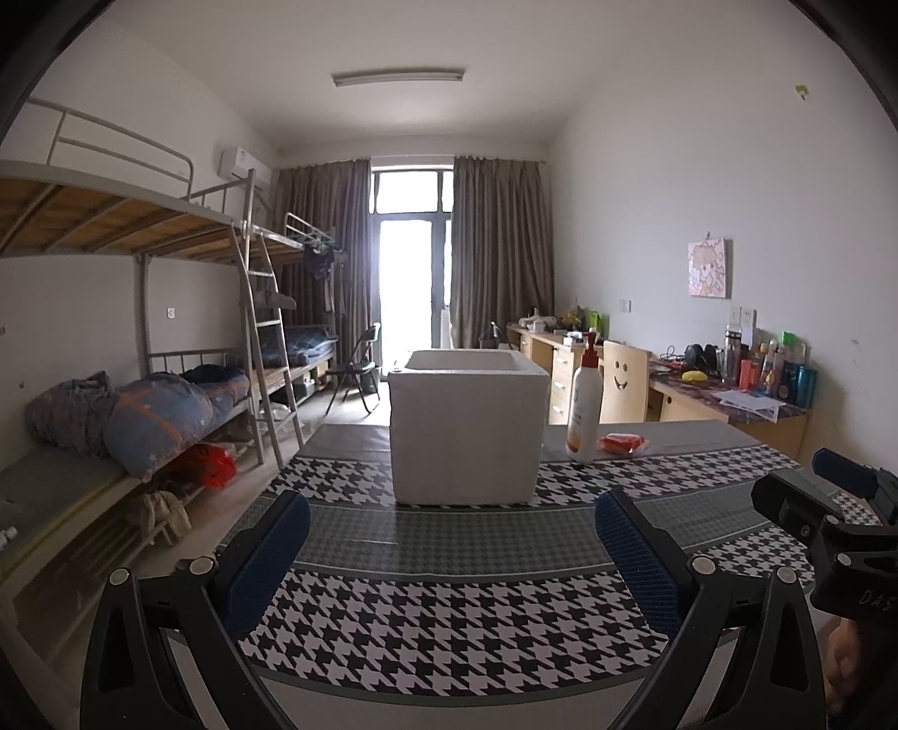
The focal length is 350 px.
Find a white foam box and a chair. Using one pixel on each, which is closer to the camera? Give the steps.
White foam box: pixel (469, 427), depth ≈ 36.8 cm
Chair: pixel (621, 388), depth ≈ 130.8 cm
Comparison: 36.8 < 130.8
Answer: white foam box
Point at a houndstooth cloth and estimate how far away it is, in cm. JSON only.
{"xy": [449, 618], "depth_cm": 23.2}
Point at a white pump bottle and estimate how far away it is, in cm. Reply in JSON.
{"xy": [584, 405], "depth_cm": 48.4}
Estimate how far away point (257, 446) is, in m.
1.918
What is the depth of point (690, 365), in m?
1.277
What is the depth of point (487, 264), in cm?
370.9
